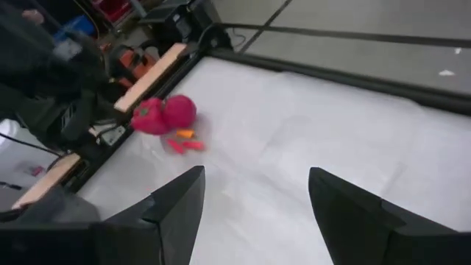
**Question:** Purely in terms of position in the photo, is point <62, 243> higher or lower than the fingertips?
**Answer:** lower

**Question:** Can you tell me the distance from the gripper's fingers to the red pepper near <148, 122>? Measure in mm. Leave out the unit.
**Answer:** 400

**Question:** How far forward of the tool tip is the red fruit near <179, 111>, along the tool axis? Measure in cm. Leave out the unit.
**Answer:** 34.4

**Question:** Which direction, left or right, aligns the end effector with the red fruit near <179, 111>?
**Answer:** left

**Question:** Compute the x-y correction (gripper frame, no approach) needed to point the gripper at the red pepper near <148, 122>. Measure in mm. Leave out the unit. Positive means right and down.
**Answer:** -183, 87

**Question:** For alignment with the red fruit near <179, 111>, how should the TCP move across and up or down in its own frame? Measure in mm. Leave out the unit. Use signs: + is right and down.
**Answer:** -121, 65

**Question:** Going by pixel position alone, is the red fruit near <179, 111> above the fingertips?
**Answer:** yes

